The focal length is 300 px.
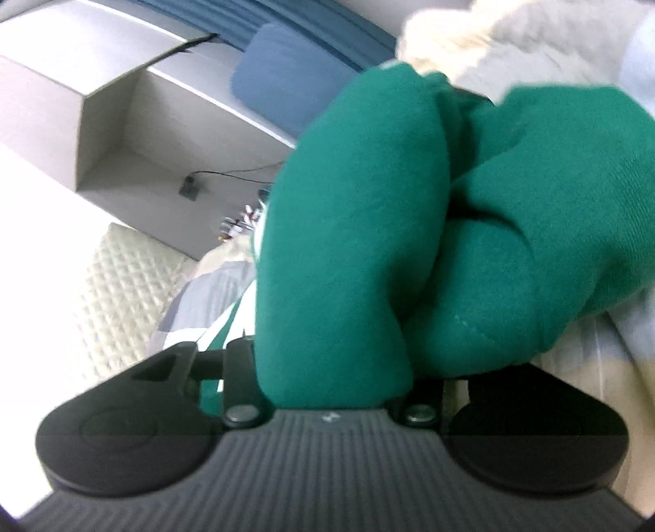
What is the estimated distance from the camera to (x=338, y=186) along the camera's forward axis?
6.6cm

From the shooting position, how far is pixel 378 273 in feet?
0.208

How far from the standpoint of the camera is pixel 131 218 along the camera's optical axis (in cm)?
123.8

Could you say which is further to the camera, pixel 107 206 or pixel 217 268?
pixel 107 206

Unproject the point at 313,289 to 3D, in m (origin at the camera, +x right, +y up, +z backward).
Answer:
(-0.005, -0.007, -0.066)

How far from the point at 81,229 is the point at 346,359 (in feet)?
5.184

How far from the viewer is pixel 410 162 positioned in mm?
65

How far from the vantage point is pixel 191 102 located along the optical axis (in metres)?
1.215

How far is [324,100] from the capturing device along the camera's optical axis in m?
1.212

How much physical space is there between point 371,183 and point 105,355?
1.143 metres

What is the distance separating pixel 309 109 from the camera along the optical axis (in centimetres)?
125.5

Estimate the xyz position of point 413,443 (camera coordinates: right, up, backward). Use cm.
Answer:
(1.5, -3.7, -5.1)

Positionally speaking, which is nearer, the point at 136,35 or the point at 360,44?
the point at 136,35

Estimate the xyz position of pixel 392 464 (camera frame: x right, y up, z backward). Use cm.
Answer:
(1.0, -3.7, -4.5)

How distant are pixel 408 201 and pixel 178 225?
1.585 metres

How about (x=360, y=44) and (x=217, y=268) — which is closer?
(x=217, y=268)

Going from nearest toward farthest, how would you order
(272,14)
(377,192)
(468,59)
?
1. (377,192)
2. (468,59)
3. (272,14)

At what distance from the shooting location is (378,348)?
65 mm

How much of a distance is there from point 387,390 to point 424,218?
4.0 cm

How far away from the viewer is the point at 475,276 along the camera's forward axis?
0.068 m

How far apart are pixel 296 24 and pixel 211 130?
106.4 cm

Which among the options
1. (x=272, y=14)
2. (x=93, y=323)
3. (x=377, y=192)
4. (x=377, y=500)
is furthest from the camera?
(x=272, y=14)
